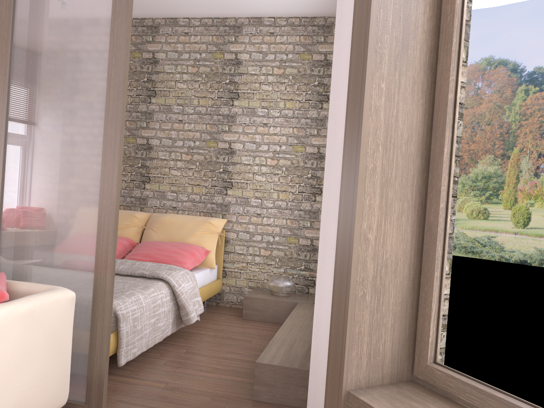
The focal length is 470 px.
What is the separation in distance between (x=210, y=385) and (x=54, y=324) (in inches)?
50.3

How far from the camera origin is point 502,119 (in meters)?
1.82

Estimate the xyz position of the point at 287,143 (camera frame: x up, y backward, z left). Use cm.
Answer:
(66, -515, -17)

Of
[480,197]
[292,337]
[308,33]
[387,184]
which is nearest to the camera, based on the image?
[480,197]

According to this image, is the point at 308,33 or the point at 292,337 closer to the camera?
the point at 292,337

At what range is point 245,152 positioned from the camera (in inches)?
207

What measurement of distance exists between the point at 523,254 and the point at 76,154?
85.1 inches

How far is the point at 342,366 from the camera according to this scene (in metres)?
1.97

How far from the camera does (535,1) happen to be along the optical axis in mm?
1727

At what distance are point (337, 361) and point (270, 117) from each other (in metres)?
3.59

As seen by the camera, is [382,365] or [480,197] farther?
[382,365]

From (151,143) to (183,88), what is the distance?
0.74 metres

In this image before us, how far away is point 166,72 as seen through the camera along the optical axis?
5.44 m

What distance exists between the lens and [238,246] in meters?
5.26

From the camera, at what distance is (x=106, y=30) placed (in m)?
2.48

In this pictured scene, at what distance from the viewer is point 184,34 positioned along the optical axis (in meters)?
5.39

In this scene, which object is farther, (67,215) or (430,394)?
(67,215)

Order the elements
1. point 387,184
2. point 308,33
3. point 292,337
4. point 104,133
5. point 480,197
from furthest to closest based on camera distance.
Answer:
1. point 308,33
2. point 292,337
3. point 104,133
4. point 387,184
5. point 480,197

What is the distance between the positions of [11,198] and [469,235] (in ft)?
7.69

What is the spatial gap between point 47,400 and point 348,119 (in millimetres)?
1855

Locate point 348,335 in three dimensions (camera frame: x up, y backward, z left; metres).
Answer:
(-0.55, -1.96, -0.32)

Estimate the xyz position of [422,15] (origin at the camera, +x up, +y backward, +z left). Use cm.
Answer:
(83, -207, -66)

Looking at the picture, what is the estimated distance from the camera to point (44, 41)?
2.55 metres
